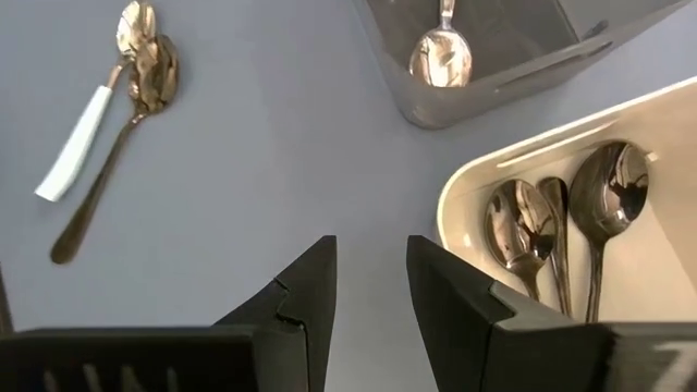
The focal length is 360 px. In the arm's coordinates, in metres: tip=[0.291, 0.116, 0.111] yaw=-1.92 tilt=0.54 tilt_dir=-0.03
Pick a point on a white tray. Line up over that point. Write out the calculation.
White tray: pixel (649, 276)
Where the gripper would land: (398, 254)
Offset right in the picture ≈ 0.142 m
Offset up in the picture ≈ -0.012 m
Picture right, in the arm's axes = (cos(yaw), sin(yaw)) = (cos(-1.92), sin(-1.92)) = (-0.342, -0.940)
Picture up, in the arm's axes = (-sin(yaw), cos(yaw)) = (0.940, -0.342)
Move = offset right × picture right + offset up × picture up = 0.142 × (-0.342, -0.940) + (-0.012) × (0.940, -0.342) = (-0.060, -0.129) m
Goal = tip + move = (0.291, 0.116) + (-0.060, -0.129) = (0.231, -0.013) m
Distance to move = √((-0.060)² + (-0.129)²) = 0.142 m
Lined up before the move (within 0.02 m)? 0.142 ≥ 0.02, so no
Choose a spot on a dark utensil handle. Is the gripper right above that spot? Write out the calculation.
Dark utensil handle: pixel (66, 245)
Where the gripper would land: (398, 254)
Offset right in the picture ≈ -0.229 m
Offset up in the picture ≈ 0.006 m
Picture right, in the arm's axes = (cos(yaw), sin(yaw)) = (cos(-1.92), sin(-1.92)) = (-0.342, -0.940)
Picture up, in the arm's axes = (-sin(yaw), cos(yaw)) = (0.940, -0.342)
Move = offset right × picture right + offset up × picture up = -0.229 × (-0.342, -0.940) + 0.006 × (0.940, -0.342) = (0.084, 0.213) m
Goal = tip + move = (0.291, 0.116) + (0.084, 0.213) = (0.375, 0.329) m
Distance to move = √(0.084² + 0.213²) = 0.229 m
Lined up (within 0.02 m)? 0.229 ≥ 0.02, so no
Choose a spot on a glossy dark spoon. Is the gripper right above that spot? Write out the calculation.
Glossy dark spoon: pixel (154, 83)
Where the gripper would land: (398, 254)
Offset right in the picture ≈ -0.162 m
Offset up in the picture ≈ 0.115 m
Picture right, in the arm's axes = (cos(yaw), sin(yaw)) = (cos(-1.92), sin(-1.92)) = (-0.342, -0.940)
Picture up, in the arm's axes = (-sin(yaw), cos(yaw)) = (0.940, -0.342)
Move = offset right × picture right + offset up × picture up = -0.162 × (-0.342, -0.940) + 0.115 × (0.940, -0.342) = (0.164, 0.113) m
Goal = tip + move = (0.291, 0.116) + (0.164, 0.113) = (0.455, 0.229) m
Distance to move = √(0.164² + 0.113²) = 0.199 m
Lined up (within 0.02 m)? 0.199 ≥ 0.02, so no
